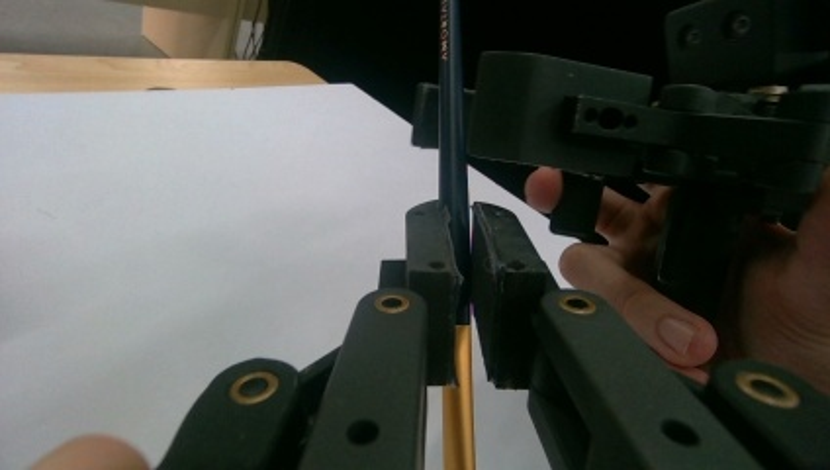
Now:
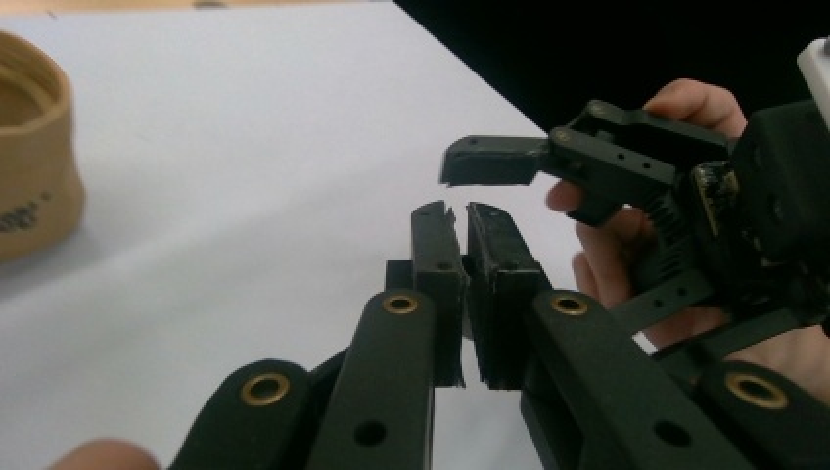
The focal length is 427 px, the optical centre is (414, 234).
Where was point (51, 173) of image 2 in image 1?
out of view
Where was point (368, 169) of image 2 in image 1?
[322, 239]
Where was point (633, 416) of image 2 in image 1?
on the gripper
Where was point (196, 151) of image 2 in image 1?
[114, 227]
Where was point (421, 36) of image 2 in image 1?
[384, 113]
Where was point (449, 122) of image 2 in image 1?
[414, 190]
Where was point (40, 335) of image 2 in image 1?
out of view
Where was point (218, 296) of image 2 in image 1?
[109, 398]
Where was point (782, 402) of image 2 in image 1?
on the gripper
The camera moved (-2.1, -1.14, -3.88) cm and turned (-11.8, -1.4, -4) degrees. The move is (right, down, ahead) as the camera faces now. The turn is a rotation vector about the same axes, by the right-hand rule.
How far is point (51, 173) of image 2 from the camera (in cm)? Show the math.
Same point in image 1: out of view, so can't triangulate
Estimated depth ≈ 17.5 cm
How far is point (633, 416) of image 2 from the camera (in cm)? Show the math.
Same point in image 1: it moves with the camera, so can't triangulate
Estimated depth ≈ 5.1 cm
